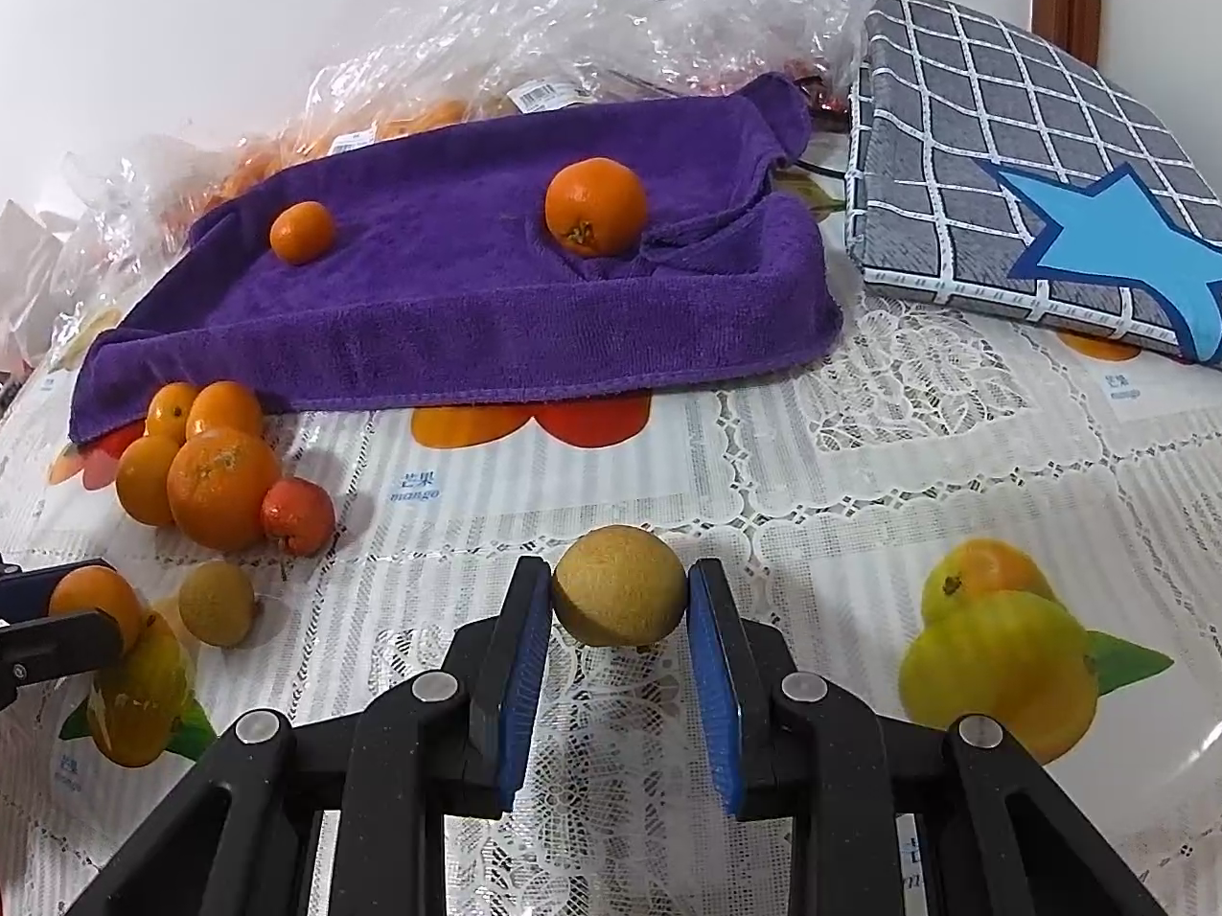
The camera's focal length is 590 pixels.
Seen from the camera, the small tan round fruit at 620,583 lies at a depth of 11 cm.
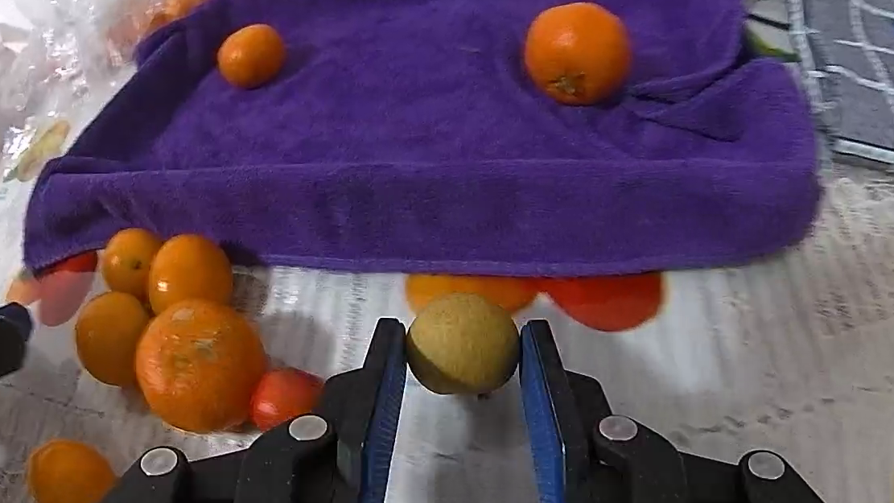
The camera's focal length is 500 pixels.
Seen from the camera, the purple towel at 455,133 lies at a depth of 20 cm.
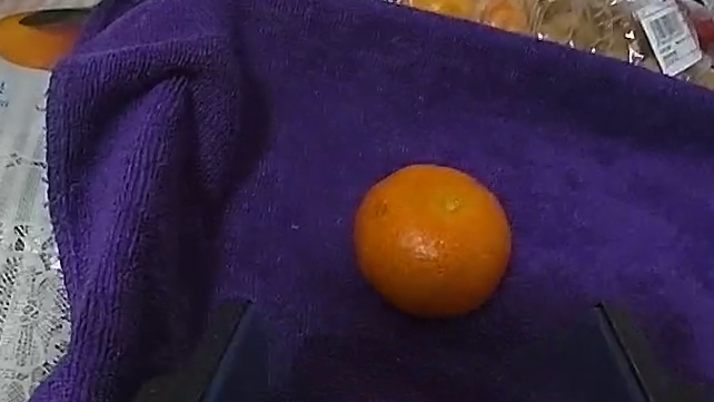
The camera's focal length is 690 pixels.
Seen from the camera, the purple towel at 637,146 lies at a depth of 26 cm.
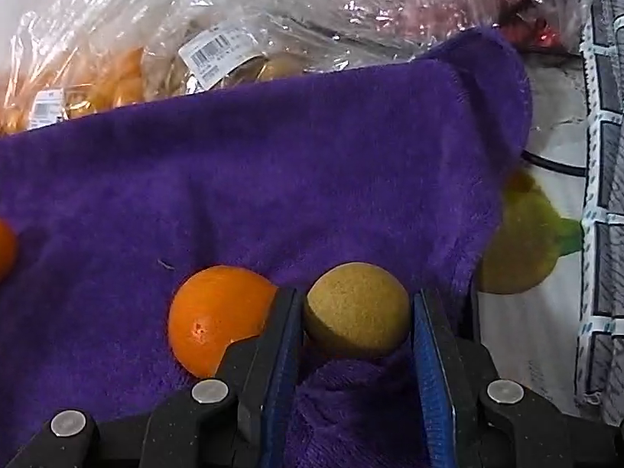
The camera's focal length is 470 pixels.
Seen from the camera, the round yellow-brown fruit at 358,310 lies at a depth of 11 cm.
